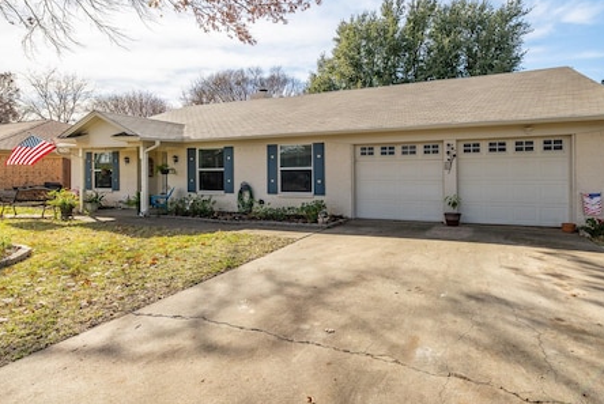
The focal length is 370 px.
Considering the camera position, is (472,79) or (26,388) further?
(472,79)

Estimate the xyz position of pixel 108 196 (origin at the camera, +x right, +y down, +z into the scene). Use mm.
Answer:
(-7428, -305, 15144)

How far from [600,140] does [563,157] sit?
81 cm

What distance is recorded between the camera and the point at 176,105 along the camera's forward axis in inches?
1551

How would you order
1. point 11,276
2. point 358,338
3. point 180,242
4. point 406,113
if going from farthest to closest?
point 406,113
point 180,242
point 11,276
point 358,338

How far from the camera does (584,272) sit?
17.0ft

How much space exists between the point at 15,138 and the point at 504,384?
24.1m

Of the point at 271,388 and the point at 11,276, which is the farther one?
the point at 11,276

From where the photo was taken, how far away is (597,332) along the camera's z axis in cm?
342

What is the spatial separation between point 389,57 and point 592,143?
16.9 m

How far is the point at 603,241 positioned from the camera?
22.7 ft

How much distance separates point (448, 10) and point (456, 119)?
16.8 meters

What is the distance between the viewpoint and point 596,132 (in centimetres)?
766

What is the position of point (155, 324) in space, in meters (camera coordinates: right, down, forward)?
(-1.52, 1.27, 4.18)

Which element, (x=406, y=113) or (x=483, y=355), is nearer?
(x=483, y=355)

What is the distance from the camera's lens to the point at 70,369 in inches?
133

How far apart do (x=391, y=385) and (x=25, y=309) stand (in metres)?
4.31

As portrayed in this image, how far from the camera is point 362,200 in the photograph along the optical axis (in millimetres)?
10902

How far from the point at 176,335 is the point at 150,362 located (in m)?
0.49

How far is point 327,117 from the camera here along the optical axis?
37.6 feet

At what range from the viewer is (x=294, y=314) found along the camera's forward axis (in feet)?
13.9

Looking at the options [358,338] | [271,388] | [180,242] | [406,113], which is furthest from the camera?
[406,113]

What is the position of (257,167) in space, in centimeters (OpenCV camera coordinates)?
(-137, -116, 1202)
